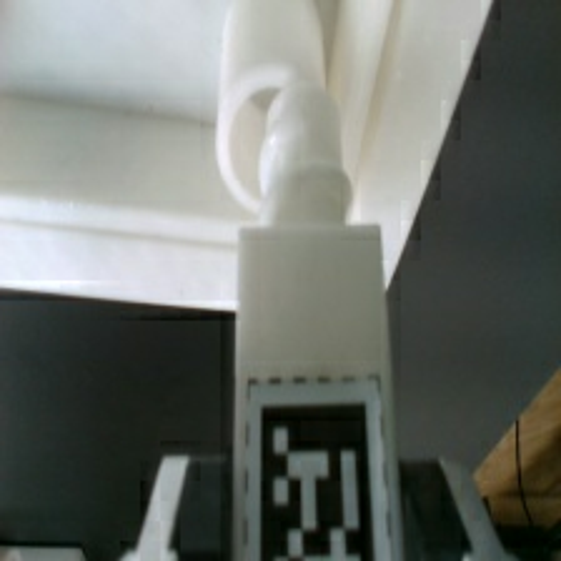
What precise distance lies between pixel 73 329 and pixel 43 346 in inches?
0.84

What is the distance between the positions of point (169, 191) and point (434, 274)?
12.8 centimetres

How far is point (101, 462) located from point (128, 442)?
29 mm

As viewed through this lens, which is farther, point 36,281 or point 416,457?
point 416,457

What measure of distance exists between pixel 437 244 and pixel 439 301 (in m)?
0.027

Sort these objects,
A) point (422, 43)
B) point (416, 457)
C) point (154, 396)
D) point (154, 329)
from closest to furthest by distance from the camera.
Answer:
point (422, 43), point (154, 329), point (154, 396), point (416, 457)

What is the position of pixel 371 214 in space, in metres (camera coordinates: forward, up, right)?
(0.129, 0.011, 0.029)

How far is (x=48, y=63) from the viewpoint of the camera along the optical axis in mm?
129

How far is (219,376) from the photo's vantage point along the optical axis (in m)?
0.230

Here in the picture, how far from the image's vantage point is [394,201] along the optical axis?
0.416 ft

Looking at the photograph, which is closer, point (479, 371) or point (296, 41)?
point (296, 41)

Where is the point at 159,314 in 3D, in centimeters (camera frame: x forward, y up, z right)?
(19.9, -1.1, -6.3)

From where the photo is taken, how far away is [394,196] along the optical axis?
0.126 metres

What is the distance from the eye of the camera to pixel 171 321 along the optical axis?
203mm

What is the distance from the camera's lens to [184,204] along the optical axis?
13.5 cm

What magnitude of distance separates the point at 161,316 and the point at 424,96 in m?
0.141

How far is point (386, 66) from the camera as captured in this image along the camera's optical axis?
0.104 metres

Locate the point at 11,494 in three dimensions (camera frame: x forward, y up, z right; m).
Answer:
(0.298, -0.093, -0.206)

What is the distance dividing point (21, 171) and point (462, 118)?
156 mm

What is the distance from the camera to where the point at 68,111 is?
0.449 ft

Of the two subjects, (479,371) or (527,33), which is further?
(479,371)

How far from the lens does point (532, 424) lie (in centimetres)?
128.4

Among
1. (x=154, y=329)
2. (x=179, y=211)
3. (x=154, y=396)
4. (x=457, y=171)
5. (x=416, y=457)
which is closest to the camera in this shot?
(x=179, y=211)
